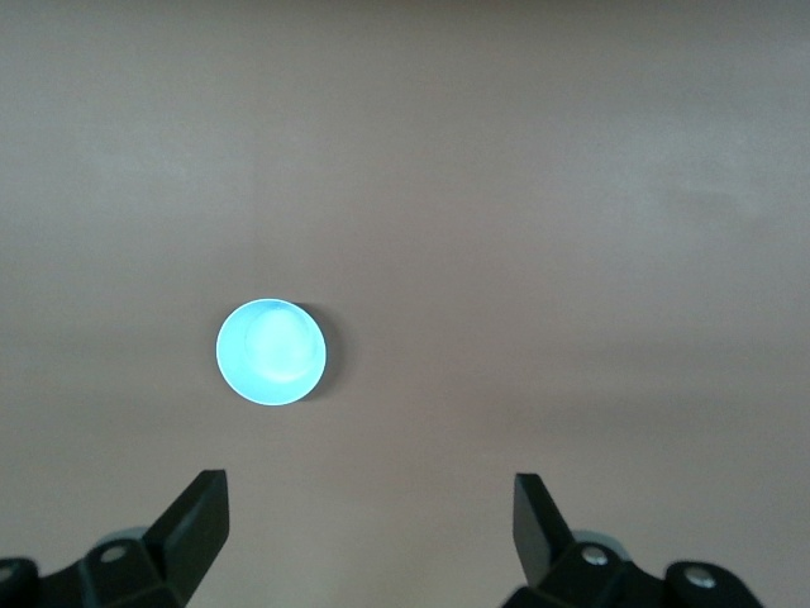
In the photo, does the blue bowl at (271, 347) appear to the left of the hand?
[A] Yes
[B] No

[A] Yes

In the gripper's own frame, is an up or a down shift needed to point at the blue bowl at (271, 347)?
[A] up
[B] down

[B] down

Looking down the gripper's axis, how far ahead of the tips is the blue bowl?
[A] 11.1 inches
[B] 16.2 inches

[B] 16.2 inches

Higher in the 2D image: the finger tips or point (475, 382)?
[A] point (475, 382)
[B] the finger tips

[A] point (475, 382)

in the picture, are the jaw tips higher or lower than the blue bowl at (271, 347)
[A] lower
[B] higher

[A] lower

